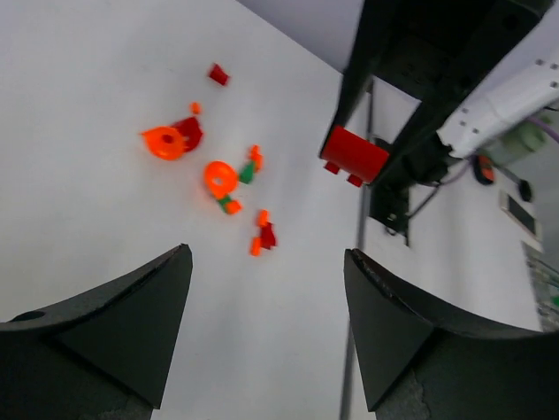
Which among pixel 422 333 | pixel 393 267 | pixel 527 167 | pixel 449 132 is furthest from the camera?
pixel 527 167

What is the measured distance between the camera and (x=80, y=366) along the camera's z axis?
7.0 cm

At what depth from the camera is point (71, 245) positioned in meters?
0.35

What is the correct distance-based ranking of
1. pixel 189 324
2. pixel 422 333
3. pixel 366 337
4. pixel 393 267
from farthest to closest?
pixel 393 267
pixel 189 324
pixel 366 337
pixel 422 333

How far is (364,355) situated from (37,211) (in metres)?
0.36

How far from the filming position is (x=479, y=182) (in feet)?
2.88

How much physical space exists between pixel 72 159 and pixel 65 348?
38.5 cm

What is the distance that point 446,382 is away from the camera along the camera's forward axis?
0.198 ft

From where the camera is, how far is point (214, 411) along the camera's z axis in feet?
1.16

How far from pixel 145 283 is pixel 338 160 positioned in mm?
126

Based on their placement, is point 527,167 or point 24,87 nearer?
point 24,87

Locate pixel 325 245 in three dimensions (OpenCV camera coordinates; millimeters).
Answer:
(71, 53, 527)

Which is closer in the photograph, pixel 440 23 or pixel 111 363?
pixel 111 363

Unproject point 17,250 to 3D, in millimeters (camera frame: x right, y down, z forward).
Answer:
(-250, 38, 326)

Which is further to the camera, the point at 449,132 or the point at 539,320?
the point at 539,320

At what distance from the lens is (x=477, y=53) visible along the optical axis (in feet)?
0.56

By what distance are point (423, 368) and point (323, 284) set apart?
43.1cm

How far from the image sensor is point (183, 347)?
364 millimetres

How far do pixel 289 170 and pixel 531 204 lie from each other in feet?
2.70

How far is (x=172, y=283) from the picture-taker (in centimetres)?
12.8

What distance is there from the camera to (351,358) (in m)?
0.46

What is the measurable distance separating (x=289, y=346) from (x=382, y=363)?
13.91 inches

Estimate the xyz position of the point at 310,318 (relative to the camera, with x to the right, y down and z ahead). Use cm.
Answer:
(4.1, 14.4, 45.8)
